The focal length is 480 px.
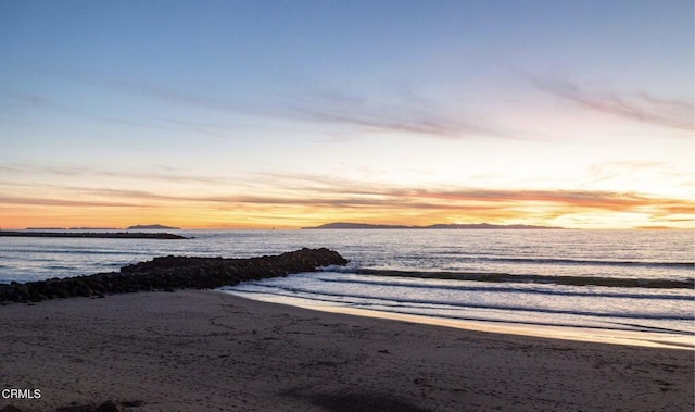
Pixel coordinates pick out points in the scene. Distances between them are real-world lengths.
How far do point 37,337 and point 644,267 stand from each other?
41.8 metres

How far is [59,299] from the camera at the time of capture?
18.7 m

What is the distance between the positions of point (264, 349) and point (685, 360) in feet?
30.9

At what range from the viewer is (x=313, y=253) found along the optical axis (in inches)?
1727

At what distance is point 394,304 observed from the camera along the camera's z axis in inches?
811

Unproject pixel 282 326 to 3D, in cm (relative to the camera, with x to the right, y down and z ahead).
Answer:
(-188, 350, 1392)

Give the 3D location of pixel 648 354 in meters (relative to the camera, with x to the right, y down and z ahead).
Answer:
(6.97, 3.44, 11.08)

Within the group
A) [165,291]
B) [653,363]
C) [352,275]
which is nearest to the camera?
[653,363]

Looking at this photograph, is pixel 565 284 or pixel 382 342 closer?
pixel 382 342

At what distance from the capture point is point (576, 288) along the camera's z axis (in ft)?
86.0

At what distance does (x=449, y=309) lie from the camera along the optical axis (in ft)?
63.8

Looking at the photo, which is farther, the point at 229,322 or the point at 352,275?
the point at 352,275

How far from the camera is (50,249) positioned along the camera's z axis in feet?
216

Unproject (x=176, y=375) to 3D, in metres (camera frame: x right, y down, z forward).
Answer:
(-3.12, 3.09, 8.74)

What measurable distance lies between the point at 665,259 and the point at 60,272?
53.7 meters

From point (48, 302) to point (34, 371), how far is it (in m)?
10.8

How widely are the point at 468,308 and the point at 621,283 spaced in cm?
1422

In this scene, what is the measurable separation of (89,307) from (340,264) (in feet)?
90.7

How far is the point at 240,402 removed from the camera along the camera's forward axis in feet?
24.3

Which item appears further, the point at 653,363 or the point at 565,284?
the point at 565,284

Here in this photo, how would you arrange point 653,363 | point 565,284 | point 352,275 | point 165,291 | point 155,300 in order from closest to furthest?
point 653,363 < point 155,300 < point 165,291 < point 565,284 < point 352,275

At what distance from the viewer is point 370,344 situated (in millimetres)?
11906

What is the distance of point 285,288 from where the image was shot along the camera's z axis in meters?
26.6
